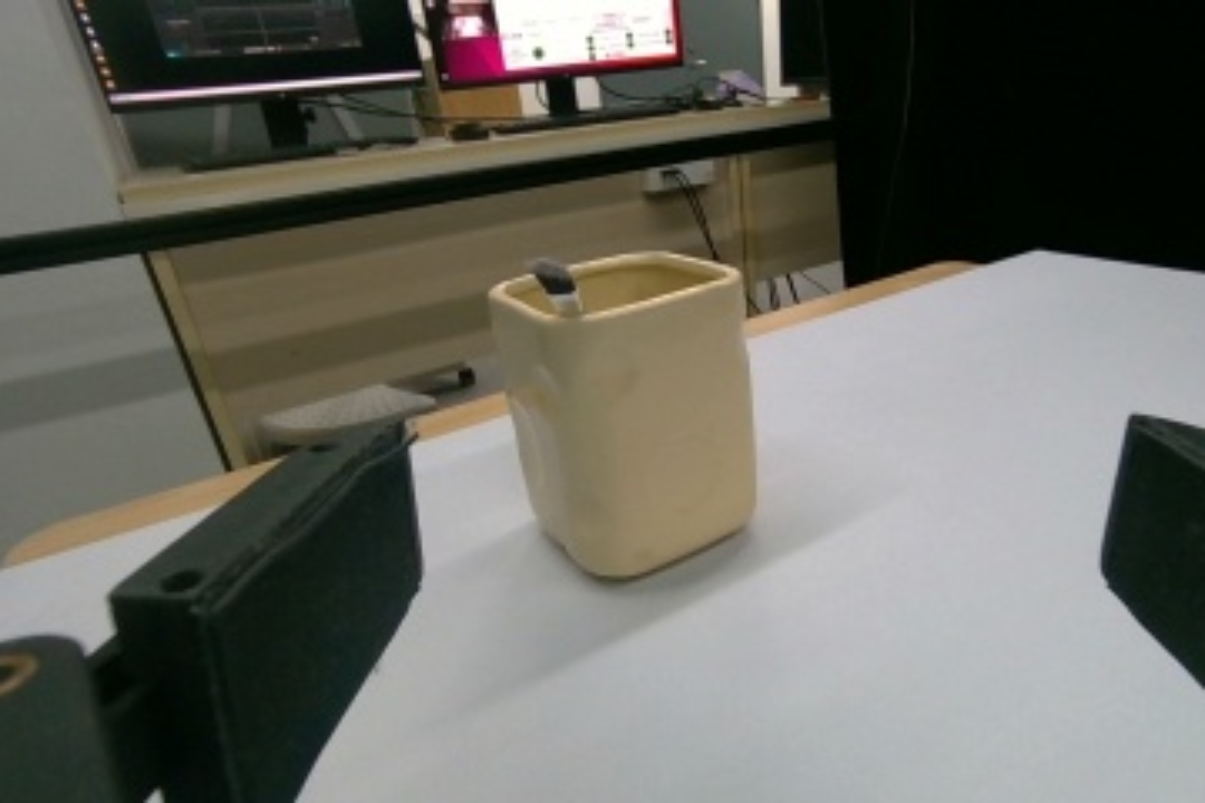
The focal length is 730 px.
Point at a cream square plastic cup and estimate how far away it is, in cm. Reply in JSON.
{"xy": [627, 376], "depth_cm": 24.9}
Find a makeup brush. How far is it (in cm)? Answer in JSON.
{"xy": [547, 272], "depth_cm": 22.7}
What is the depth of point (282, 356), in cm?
132.4
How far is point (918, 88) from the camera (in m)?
1.465
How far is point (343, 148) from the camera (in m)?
1.456
